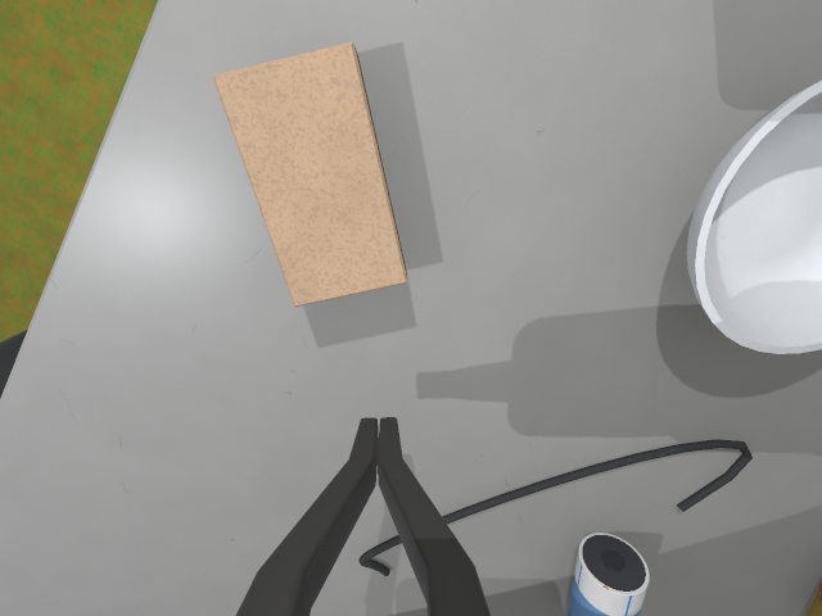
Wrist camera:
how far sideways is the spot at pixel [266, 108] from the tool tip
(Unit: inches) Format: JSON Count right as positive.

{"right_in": -1.2}

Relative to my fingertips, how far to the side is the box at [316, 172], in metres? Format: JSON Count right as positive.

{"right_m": -0.017}

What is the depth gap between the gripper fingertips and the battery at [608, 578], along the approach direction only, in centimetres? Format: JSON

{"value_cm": 1.0}

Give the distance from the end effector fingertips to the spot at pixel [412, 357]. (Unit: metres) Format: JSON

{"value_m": 0.037}

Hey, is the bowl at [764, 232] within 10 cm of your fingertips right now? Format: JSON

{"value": false}

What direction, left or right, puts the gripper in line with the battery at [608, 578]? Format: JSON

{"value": "right"}

